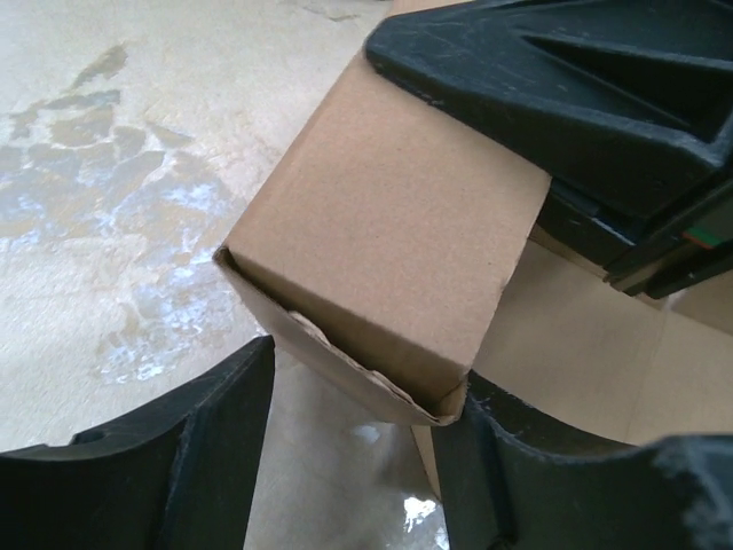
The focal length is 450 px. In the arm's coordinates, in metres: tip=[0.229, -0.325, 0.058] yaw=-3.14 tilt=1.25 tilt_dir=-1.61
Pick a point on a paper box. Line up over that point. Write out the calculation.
Paper box: at (389, 252)
Where the gripper would land: (349, 352)
Error right in the image ≈ 0.002 m
Error up in the image ≈ 0.005 m
Image right, in the arm's axes = (cos(yaw), sin(yaw)) = (cos(-3.14), sin(-3.14)) = (-1.000, -0.002)
Image up, in the arm's axes = (-sin(yaw), cos(yaw)) = (0.002, -1.000)
Move = error right × image right + error up × image up = 0.002 × (-1.000, -0.002) + 0.005 × (0.002, -1.000) = (-0.002, -0.005) m
Goal = tip + move = (0.229, -0.325) + (-0.002, -0.005) = (0.227, -0.330) m
Distance to move = √((-0.002)² + (-0.005)²) = 0.005 m
Already lined up (within 0.02 m)? 0.005 < 0.02, so yes
